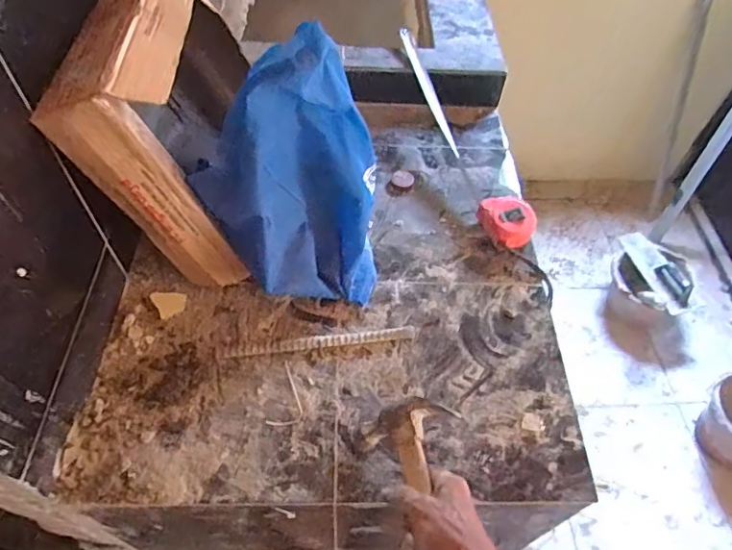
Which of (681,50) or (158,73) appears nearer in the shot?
(158,73)

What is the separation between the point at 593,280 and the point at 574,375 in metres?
0.362

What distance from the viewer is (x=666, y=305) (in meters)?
1.507

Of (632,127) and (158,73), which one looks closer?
(158,73)

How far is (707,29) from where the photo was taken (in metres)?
1.908

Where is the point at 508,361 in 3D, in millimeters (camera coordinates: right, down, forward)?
(188, 114, 698)

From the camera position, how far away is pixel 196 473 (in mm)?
593

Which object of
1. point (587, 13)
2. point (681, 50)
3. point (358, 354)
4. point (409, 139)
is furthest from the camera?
point (587, 13)

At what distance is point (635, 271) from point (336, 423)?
1.314m

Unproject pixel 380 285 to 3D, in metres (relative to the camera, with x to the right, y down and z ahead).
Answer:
(0.021, 0.015, 0.762)

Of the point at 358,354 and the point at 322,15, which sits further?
the point at 322,15

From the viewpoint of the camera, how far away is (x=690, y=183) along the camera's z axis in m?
1.714

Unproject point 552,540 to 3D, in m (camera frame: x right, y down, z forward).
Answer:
(0.454, 0.646, 1.284)

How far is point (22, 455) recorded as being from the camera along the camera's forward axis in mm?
514

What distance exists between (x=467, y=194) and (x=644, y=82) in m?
1.529

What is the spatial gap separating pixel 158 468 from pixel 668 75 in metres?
2.088

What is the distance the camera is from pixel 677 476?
4.478 ft

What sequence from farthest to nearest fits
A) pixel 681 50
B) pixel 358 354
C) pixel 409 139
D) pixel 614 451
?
pixel 681 50, pixel 614 451, pixel 409 139, pixel 358 354

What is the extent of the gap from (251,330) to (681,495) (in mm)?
1236

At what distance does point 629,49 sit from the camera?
2.006 m

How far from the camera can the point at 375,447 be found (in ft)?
2.017

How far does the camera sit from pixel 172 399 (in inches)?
25.35

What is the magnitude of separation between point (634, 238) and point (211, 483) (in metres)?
1.528
